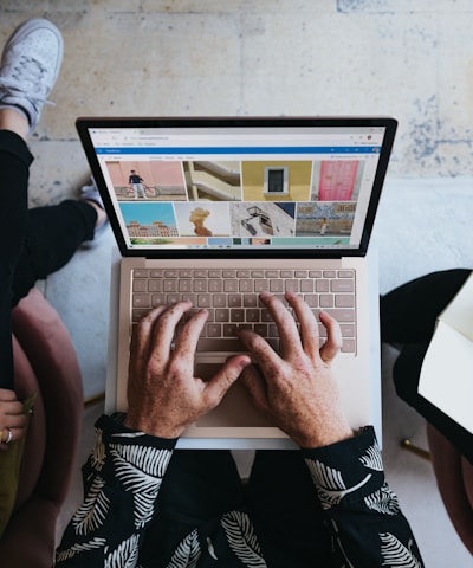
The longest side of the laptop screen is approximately 0.302 metres.
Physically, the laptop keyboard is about 0.265 metres in length.
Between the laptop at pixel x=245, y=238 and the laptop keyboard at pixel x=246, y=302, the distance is 0.077 metres.
